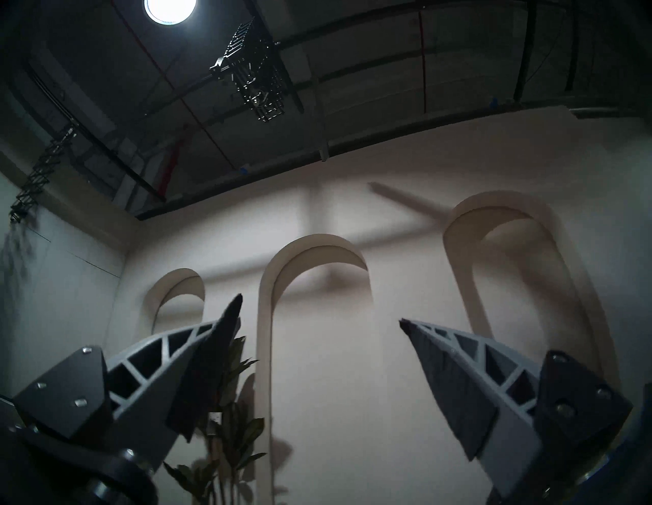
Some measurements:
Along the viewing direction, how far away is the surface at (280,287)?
roughly 197 centimeters
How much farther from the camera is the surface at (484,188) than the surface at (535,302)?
roughly 26 centimeters
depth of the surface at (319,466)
roughly 130 centimeters
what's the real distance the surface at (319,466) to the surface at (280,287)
roughly 123 centimeters
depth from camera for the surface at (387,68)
roughly 313 centimeters
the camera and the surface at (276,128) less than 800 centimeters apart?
yes
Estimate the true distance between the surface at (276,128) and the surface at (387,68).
roughly 186 centimeters
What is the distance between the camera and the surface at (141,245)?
roughly 254 centimeters
